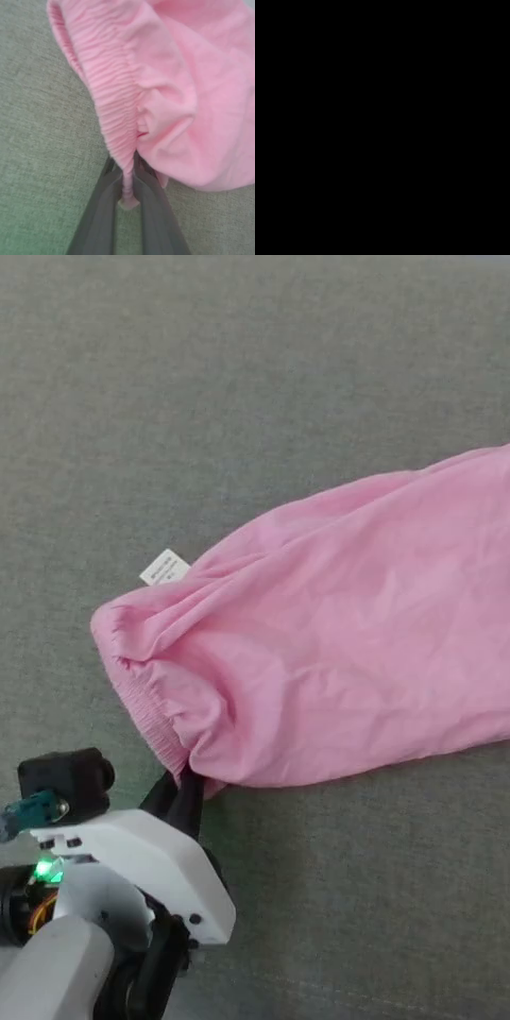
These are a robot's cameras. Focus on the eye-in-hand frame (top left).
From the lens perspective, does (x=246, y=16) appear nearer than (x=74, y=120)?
No

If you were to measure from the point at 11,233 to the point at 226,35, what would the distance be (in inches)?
7.75

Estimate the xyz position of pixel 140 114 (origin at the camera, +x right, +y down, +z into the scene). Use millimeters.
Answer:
(6, -6, 83)

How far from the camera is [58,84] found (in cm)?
9.8

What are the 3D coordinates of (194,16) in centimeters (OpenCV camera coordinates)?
(5.3, -8.8, 13.3)

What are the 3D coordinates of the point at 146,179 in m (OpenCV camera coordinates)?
(0.008, 0.021, 0.073)

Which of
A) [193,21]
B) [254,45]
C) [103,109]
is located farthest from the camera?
[254,45]

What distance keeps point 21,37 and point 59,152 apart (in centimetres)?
7.0

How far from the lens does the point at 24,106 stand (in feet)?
0.296

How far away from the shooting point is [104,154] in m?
0.098

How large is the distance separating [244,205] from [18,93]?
0.163 meters

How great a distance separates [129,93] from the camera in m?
0.078

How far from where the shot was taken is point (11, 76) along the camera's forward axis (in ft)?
0.301

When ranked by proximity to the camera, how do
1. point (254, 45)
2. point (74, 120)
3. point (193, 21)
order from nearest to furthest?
point (74, 120)
point (193, 21)
point (254, 45)

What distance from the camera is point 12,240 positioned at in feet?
0.259

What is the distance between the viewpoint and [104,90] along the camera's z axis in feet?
0.248

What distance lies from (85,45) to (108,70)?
0.60 inches

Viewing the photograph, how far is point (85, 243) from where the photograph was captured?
52 millimetres

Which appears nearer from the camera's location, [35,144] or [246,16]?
[35,144]

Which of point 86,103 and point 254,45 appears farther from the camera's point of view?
point 254,45

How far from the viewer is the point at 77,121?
97 millimetres

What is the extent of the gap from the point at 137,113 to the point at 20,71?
0.067 meters
